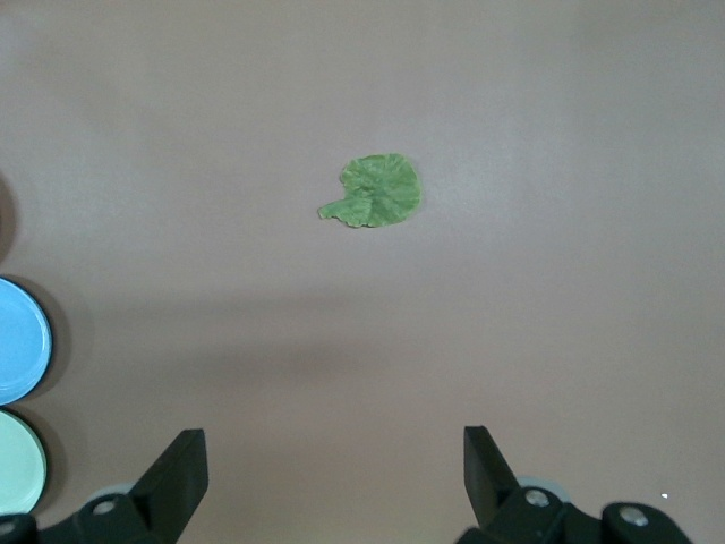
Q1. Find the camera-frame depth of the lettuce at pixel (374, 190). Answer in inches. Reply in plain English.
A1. The depth of the lettuce at pixel (374, 190) is 24.9 inches.

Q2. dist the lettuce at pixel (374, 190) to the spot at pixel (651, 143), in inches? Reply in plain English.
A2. Between the lettuce at pixel (374, 190) and the spot at pixel (651, 143), the distance is 15.7 inches.

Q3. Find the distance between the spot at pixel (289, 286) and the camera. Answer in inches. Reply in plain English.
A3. Along the camera's viewing axis, the spot at pixel (289, 286) is 25.6 inches out.

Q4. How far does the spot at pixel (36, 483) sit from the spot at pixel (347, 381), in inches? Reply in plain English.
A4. As the crow flies, the spot at pixel (347, 381) to the spot at pixel (36, 483) is 19.9 inches.

